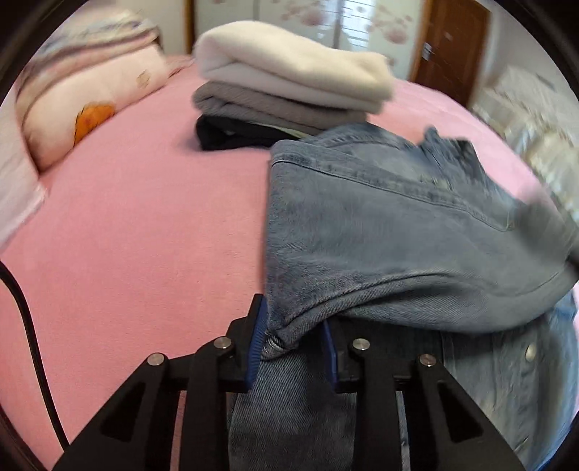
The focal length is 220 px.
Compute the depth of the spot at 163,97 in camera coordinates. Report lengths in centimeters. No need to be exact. Maybe 41 cm.
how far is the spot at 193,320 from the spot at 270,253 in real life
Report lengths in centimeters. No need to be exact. 6 cm or so.
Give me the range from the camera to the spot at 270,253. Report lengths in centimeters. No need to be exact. 14 cm, roughly.
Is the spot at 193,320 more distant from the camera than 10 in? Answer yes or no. No
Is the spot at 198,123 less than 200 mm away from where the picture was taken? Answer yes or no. No
